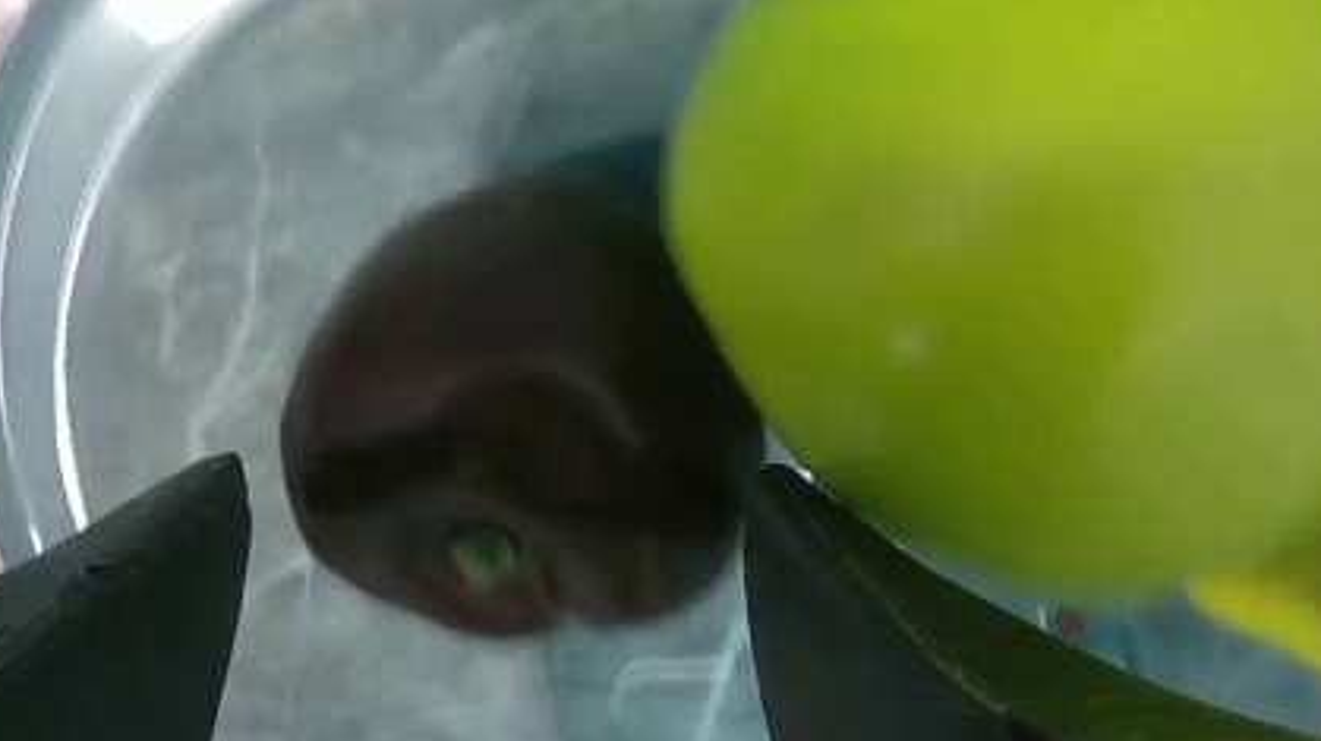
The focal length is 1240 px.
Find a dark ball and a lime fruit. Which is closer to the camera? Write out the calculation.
Dark ball: pixel (509, 439), depth ≈ 13.9 cm
Lime fruit: pixel (1092, 190), depth ≈ 10.0 cm
Compare the depths: 10.0 < 13.9
Closer: lime fruit
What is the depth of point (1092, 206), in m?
0.10
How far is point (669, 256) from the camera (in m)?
0.14
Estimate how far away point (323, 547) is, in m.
0.15
